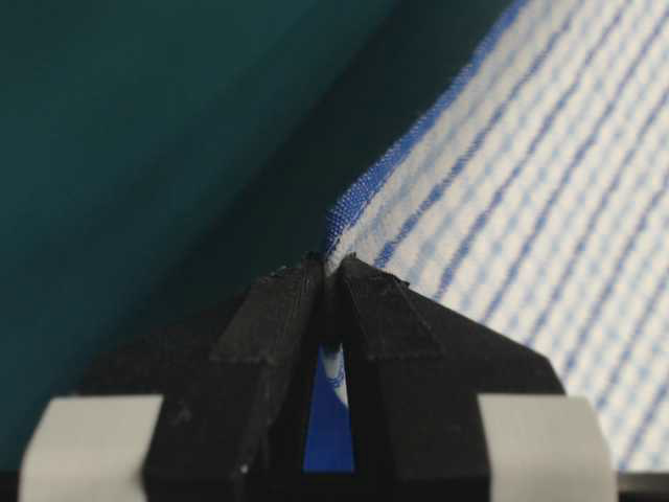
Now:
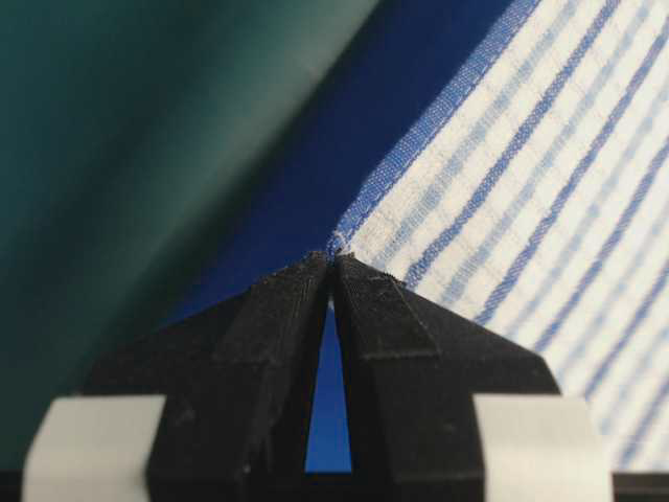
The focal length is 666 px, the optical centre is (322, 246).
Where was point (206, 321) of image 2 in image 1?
on the gripper
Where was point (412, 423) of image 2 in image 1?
on the gripper
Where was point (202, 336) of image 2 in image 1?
on the gripper
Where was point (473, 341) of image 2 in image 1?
on the gripper
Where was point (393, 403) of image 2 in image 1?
on the gripper
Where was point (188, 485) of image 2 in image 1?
on the gripper
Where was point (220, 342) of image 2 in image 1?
on the gripper
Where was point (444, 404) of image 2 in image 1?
on the gripper
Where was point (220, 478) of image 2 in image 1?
on the gripper
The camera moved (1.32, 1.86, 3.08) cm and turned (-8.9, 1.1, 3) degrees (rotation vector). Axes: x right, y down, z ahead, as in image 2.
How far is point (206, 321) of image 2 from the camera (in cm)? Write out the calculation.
Match in image 1: it moves with the camera, so can't triangulate
Depth by eye ≈ 11.0 cm
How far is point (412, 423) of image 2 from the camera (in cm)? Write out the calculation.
Match in image 1: it moves with the camera, so can't triangulate
Depth by eye ≈ 8.3 cm
